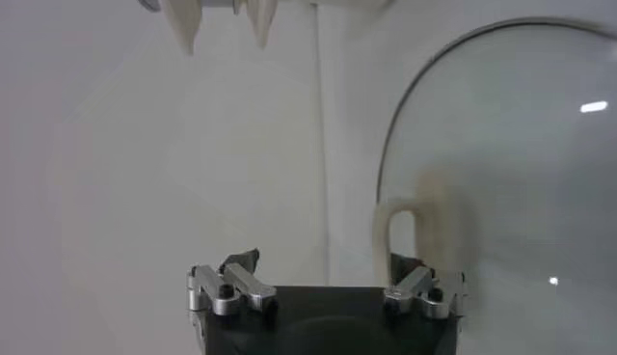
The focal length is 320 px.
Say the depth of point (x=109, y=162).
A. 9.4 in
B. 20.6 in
B
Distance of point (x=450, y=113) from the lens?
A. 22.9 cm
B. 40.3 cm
A
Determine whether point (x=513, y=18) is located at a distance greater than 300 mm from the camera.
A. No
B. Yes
A
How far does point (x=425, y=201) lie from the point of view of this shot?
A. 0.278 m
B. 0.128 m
A
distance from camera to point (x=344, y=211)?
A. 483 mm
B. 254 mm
A
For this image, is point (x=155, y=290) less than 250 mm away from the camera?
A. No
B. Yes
A
